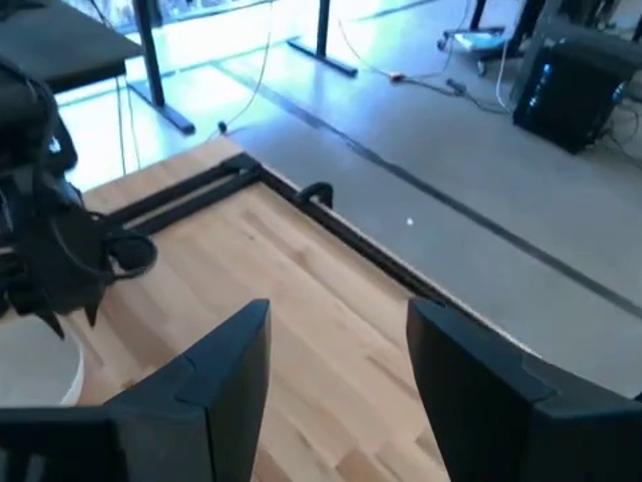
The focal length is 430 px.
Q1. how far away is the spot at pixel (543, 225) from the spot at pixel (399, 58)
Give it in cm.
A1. My estimate is 215.5 cm.

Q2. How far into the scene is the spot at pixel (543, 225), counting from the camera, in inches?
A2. Maybe 89.8 in.

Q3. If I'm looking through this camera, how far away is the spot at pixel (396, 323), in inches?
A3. Close to 25.6 in.

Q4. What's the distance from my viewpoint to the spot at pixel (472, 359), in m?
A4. That's 0.075 m.

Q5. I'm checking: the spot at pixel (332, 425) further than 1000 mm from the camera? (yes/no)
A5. No

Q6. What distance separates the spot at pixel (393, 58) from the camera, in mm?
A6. Depth: 3756 mm.

